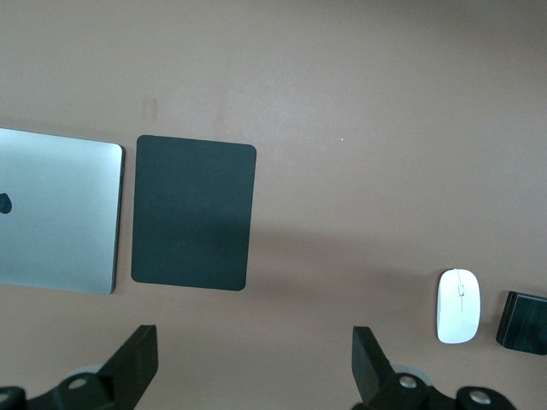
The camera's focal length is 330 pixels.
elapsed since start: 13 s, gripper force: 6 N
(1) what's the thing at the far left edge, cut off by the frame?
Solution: a closed silver laptop
(2) What's the camera depth reading for the mouse at pixel (459,305)?
Solution: That's 466 mm.
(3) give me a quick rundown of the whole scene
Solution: A closed silver laptop is partly in view at the left, with a dark rectangular mat next to it. Over on the right there's a white mouse and a small black object cut off by the frame edge. Two black gripper fingers show along the bottom.
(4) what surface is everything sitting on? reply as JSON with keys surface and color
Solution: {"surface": "plain, smooth flat surface", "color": "beige-grey"}
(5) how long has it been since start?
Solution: 13 s
